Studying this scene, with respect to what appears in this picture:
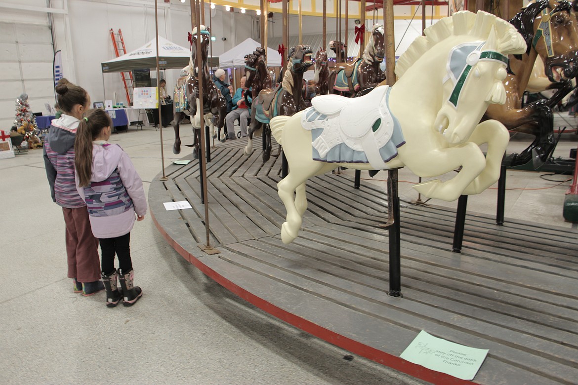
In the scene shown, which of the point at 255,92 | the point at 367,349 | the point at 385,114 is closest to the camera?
the point at 367,349

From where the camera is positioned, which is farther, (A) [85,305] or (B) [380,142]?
(A) [85,305]

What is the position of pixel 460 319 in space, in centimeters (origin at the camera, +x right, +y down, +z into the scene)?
(83, 62, 205)

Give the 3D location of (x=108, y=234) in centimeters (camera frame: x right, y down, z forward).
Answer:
(-114, 26, 267)

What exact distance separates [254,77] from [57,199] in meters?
3.77

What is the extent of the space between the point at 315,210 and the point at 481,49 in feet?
7.74

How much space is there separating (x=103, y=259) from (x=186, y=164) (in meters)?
3.43

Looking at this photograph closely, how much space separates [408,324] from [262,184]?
3130 millimetres

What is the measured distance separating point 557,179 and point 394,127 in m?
5.21

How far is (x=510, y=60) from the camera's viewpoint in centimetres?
333

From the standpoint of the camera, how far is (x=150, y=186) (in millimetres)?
4812

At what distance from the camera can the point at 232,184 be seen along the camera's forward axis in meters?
4.92

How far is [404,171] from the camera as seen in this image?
22.6 ft

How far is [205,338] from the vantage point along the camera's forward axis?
8.29 feet

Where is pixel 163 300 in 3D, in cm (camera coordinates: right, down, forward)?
(-89, 77, 299)

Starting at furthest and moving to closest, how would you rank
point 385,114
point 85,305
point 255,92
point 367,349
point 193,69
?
point 255,92 > point 193,69 > point 85,305 > point 385,114 > point 367,349

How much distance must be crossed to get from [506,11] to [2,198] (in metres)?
6.18

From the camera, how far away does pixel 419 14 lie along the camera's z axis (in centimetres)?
1644

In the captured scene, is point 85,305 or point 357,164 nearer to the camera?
point 357,164

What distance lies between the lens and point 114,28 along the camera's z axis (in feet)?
43.2

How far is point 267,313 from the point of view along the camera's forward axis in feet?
9.36

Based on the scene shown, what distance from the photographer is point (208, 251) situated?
9.63ft

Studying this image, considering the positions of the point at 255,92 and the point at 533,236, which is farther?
the point at 255,92
